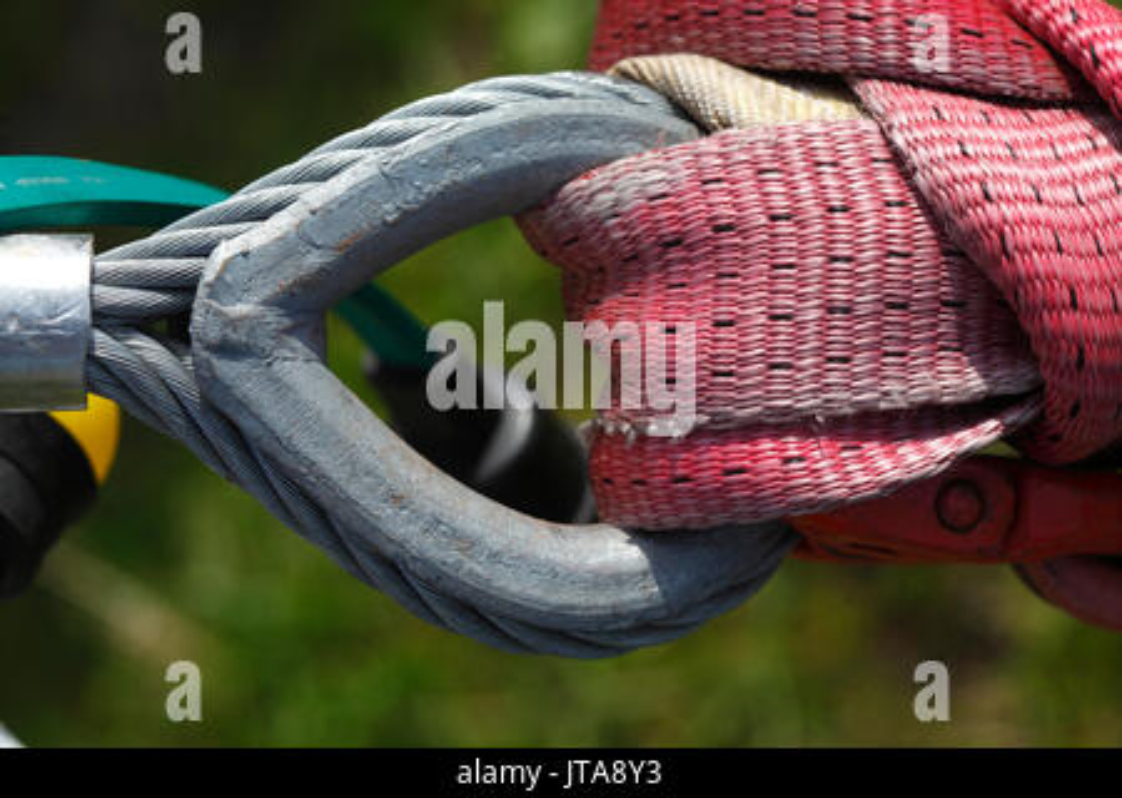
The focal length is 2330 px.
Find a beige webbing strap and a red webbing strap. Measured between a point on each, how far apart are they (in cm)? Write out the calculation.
Beige webbing strap: pixel (739, 93), depth ≈ 34.0 cm
Red webbing strap: pixel (786, 325), depth ≈ 32.8 cm
Difference across the image ≈ 3.5 cm
Depth difference = 34.0 - 32.8 = 1.2 cm
Distance = √(difference across the image² + depth difference²) = √(3.5² + 1.2²) = 3.7 cm
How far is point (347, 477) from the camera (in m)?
0.336
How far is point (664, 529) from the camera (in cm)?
34.7
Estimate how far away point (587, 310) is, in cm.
34.9
